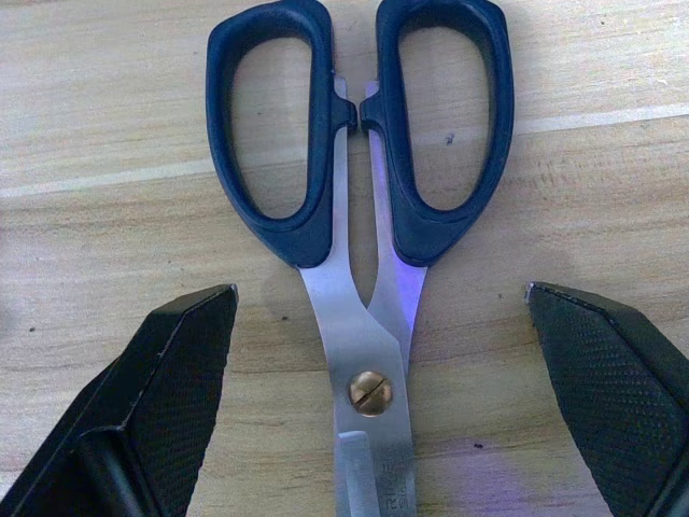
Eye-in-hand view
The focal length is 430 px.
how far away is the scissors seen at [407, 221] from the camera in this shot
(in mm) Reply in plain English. The scissors seen at [407, 221] sits 104 millimetres from the camera.
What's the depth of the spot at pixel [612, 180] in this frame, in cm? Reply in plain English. The spot at pixel [612, 180] lies at roughly 11.1 centimetres from the camera.
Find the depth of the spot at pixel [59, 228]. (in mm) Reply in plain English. The depth of the spot at pixel [59, 228] is 124 millimetres.
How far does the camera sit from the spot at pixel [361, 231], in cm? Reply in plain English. From the lens, the spot at pixel [361, 231] is about 11.4 centimetres away.
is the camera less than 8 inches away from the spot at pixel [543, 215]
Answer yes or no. Yes
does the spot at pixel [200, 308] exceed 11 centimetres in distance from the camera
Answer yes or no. No
